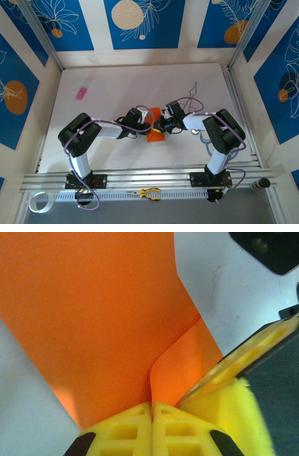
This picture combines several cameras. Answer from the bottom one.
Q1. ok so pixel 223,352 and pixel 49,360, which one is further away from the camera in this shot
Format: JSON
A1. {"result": "pixel 223,352"}

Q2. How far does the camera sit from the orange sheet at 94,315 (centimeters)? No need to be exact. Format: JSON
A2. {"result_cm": 9}

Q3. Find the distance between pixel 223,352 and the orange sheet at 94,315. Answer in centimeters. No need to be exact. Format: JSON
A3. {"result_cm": 9}

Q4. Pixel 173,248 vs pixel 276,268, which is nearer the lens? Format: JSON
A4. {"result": "pixel 276,268"}

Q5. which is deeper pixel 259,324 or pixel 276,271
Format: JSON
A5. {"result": "pixel 259,324"}

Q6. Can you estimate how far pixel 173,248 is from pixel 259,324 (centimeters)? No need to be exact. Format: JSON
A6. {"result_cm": 10}

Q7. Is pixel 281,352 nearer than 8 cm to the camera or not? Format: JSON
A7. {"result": true}

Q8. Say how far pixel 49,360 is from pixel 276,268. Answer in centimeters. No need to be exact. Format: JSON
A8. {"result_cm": 12}

